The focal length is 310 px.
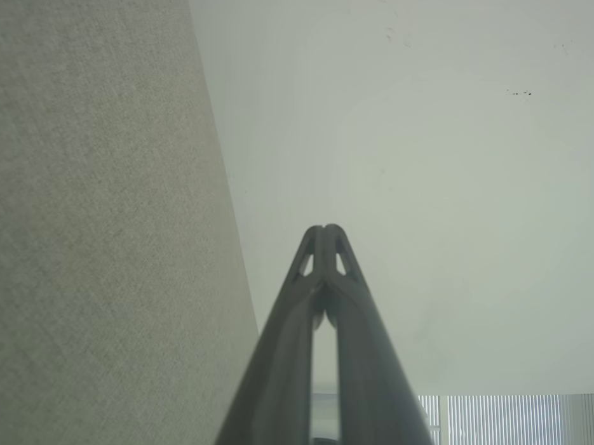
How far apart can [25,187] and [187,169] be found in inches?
5.62

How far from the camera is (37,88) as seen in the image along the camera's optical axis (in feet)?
0.484

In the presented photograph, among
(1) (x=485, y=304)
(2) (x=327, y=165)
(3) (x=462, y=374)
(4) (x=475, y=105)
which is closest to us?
(4) (x=475, y=105)

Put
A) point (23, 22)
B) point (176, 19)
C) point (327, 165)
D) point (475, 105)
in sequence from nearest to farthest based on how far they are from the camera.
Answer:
point (23, 22)
point (176, 19)
point (475, 105)
point (327, 165)

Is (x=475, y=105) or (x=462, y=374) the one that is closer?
(x=475, y=105)

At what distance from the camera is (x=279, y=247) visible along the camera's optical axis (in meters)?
0.803

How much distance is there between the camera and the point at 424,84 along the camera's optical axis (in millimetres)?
525

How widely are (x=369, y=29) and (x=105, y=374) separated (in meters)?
0.554

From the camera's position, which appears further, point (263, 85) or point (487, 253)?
point (487, 253)

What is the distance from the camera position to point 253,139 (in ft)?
2.087

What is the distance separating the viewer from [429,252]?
0.716 metres

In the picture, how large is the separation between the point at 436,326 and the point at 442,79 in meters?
0.617

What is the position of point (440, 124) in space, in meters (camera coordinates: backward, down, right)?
(-0.561, -0.188, 0.273)

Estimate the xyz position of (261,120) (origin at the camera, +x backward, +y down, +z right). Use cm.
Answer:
(-61.0, -19.8, -7.0)

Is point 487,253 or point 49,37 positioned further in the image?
point 487,253

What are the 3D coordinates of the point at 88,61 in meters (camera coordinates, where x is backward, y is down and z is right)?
(-0.174, -0.088, -0.113)

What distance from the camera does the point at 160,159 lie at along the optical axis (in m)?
0.243

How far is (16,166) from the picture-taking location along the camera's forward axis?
0.464 feet

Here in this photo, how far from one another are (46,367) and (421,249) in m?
0.698

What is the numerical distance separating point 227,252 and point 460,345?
0.750 meters

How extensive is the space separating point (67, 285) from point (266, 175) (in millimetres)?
531

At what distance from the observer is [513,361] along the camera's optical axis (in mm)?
823

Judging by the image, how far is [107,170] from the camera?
19.2cm
